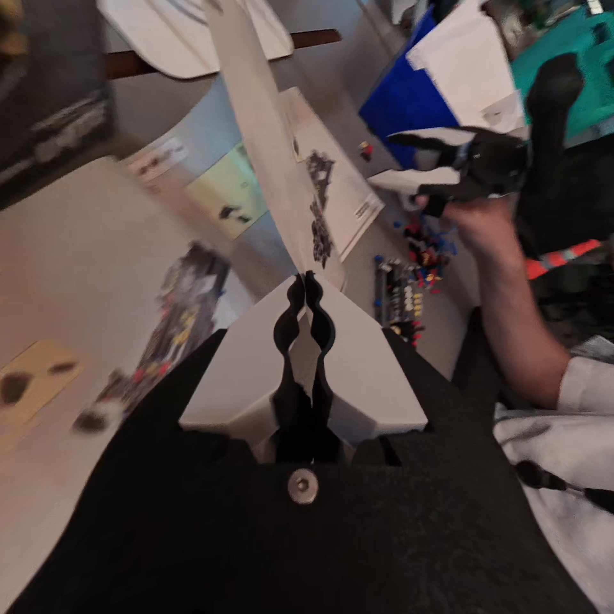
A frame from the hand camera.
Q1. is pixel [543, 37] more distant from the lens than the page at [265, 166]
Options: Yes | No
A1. Yes

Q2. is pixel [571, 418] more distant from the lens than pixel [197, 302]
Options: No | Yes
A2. Yes

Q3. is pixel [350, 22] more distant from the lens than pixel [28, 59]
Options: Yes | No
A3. Yes

